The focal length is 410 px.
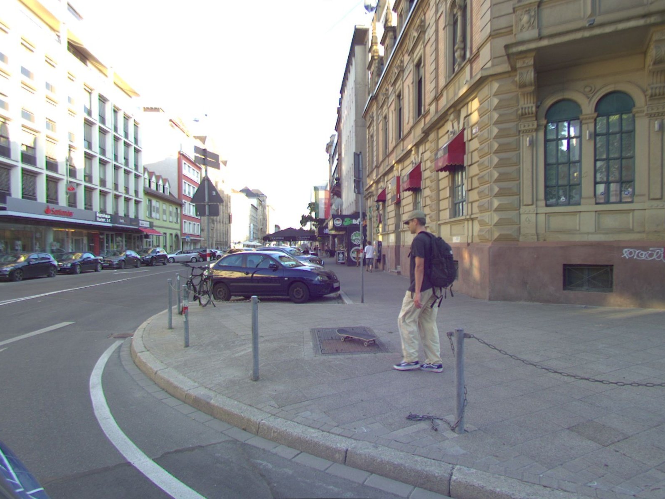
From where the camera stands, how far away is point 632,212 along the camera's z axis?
8222mm

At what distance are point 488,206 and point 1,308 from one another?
13026 mm

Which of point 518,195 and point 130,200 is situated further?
point 130,200

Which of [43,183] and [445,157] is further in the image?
[43,183]

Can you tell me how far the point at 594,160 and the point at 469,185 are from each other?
298cm

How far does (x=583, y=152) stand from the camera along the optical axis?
8639mm

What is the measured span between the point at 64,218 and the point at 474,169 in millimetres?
30638

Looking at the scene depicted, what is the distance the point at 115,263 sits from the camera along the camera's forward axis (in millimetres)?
30841

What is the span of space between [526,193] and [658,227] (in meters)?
2.41

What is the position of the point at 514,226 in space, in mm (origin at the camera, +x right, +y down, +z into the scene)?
(4045, -492, 9225)

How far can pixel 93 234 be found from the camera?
38503 mm

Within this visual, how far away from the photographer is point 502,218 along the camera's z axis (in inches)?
365

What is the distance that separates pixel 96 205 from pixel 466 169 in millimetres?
36727

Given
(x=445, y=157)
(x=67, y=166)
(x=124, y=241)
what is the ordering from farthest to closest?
1. (x=124, y=241)
2. (x=67, y=166)
3. (x=445, y=157)

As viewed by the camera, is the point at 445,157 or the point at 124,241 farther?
the point at 124,241

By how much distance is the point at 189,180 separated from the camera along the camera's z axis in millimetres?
67695

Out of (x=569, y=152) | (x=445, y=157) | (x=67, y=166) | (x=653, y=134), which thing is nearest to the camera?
(x=653, y=134)

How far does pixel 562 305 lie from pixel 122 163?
146 feet

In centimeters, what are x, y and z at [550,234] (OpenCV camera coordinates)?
(466, -31, 891)

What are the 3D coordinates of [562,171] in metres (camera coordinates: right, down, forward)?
(4.95, -1.62, 8.92)

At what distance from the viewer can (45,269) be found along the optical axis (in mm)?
22237

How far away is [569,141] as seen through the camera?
886 cm

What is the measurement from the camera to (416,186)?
50.7ft
